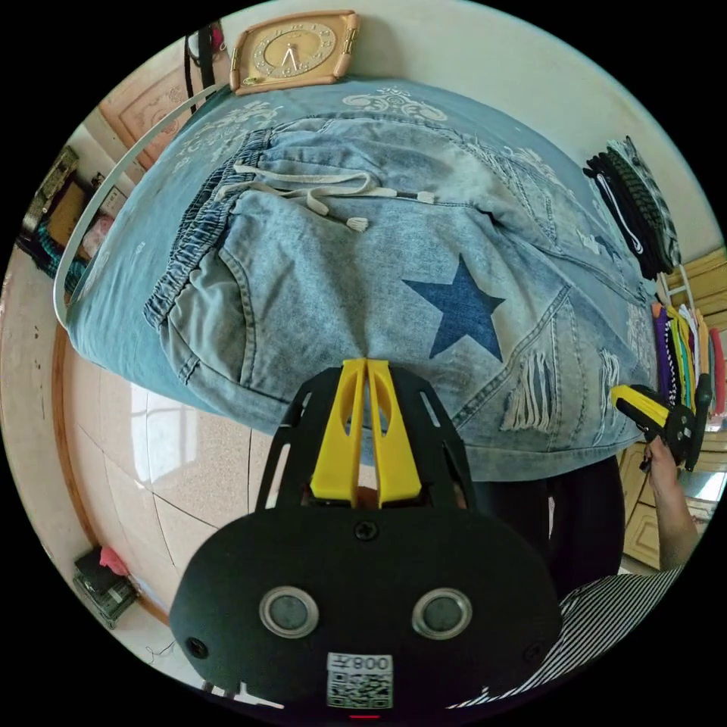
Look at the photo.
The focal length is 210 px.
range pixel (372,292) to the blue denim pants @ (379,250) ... 5.5cm.
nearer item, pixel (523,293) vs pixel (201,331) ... Pixel (201,331).
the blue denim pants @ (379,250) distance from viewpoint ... 21.1cm.
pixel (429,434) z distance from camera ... 8.0cm.
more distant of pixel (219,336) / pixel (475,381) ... Pixel (475,381).
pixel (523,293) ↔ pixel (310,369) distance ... 28.4cm.
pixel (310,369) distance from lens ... 18.7cm.
